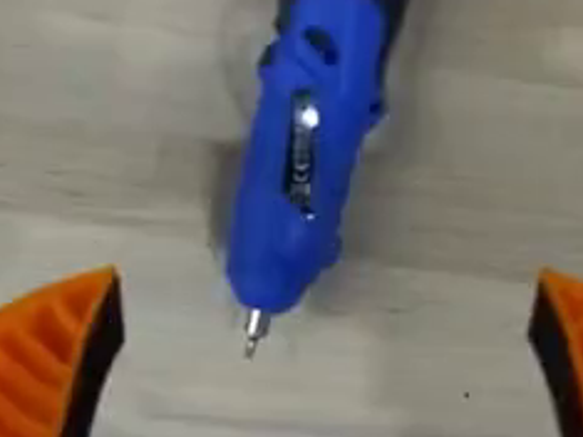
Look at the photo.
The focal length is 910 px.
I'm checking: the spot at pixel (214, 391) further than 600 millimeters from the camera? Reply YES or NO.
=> NO
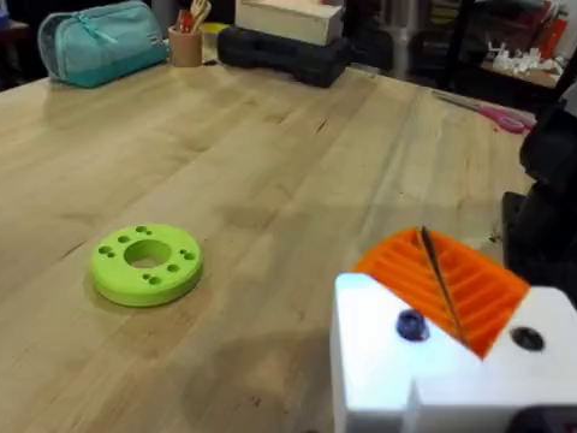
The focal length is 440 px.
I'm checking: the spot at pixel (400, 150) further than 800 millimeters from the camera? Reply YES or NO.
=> NO
